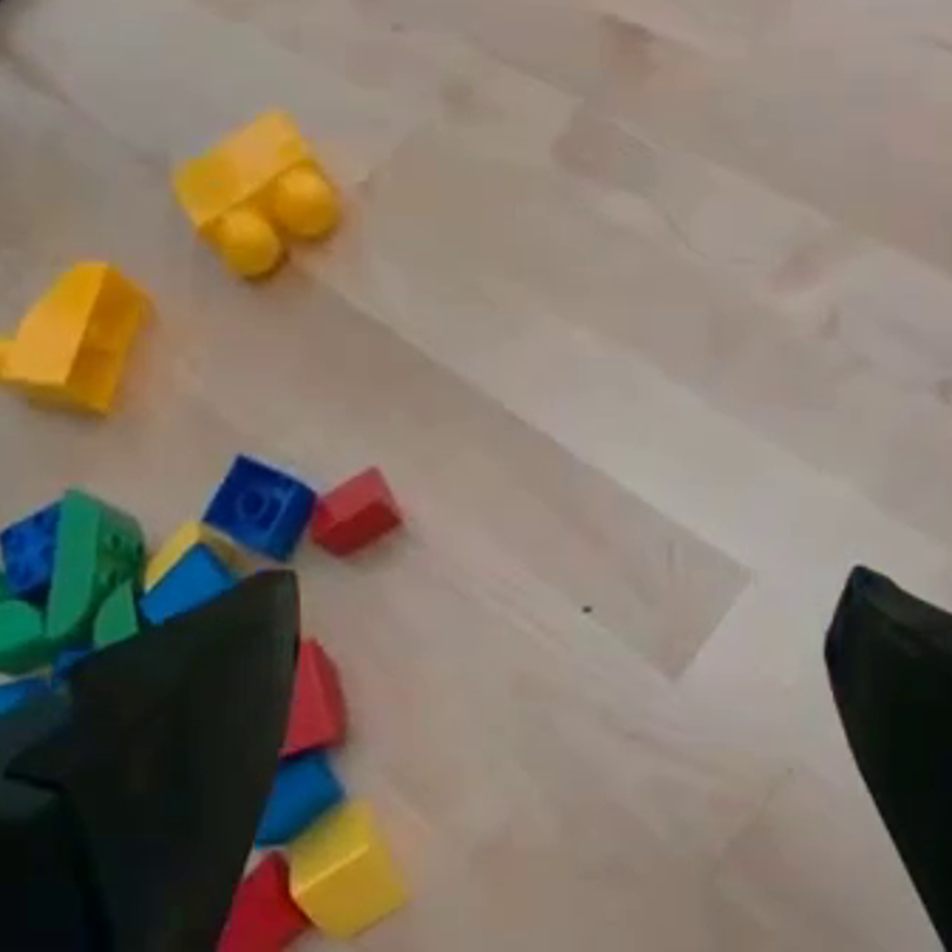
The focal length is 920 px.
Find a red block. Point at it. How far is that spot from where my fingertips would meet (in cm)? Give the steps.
Where the fingertips would meet: at (572, 603), depth ~ 10.9 cm
Red block: at (352, 514), depth ~ 35.8 cm
Forward = object depth - fingertip depth = 35.8 - 10.9 = 24.9 cm
Right of the fingertips ~ -6.1 cm
Down from the fingertips ~ 0.8 cm
Distance = sqrt(forward**2 + right**2 + down**2) = sqrt(24.9**2 + (-6.1)**2 + 0.8**2) = 25.6 cm
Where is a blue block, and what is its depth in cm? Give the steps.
Location: (259, 511)
Opposite edges: (223, 488), (304, 528)
Size in pixels = sqrt((304 - 223)**2 + (528 - 488)**2) = 90 px
Real size ~ 3.7 cm
Depth = focal length * real size / size in pixels = 920 * 3.7 / 90 = 37.8 cm
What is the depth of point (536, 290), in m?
0.399
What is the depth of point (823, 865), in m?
0.296
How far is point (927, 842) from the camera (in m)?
0.086
